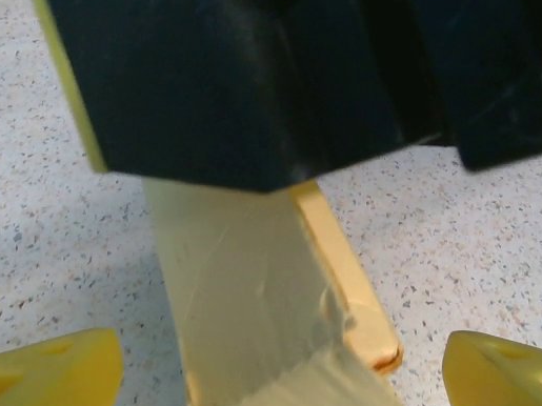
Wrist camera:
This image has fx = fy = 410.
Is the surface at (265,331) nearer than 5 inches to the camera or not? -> yes
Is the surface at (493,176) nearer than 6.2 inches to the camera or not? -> no
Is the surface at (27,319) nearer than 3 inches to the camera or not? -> no
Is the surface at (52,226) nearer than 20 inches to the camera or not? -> yes
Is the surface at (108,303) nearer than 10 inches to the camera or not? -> yes
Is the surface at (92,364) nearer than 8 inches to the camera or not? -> yes
